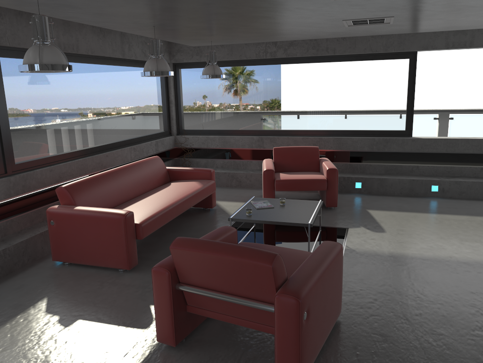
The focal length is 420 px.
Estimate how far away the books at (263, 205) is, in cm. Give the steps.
Endpoints: (252, 205), (272, 204)
Real span ~ 25.5 cm
Span in the image = sqrt((272 - 252)**2 + (205 - 204)**2) = 20 px
Distance from the camera = focal length * real span / span in the image = 420 * 25.5 / 20 = 535.5 cm
